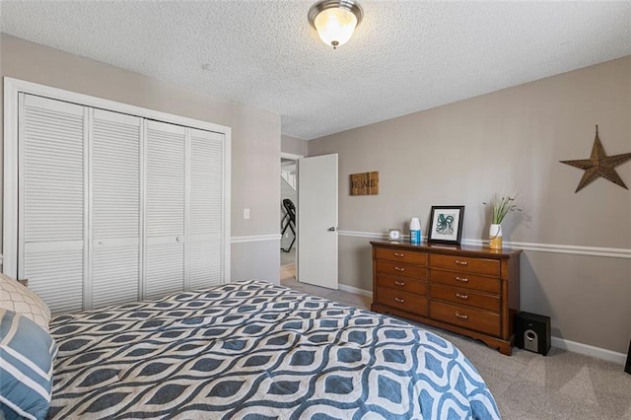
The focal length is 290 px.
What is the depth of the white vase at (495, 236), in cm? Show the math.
Opposite edges: (495, 223), (495, 249)
Physical size ~ 23.5 cm
Size in the image = 249 - 223 = 26 px
Depth = focal length * physical size / size in the image = 290 * 23.5 / 26 = 262.1 cm
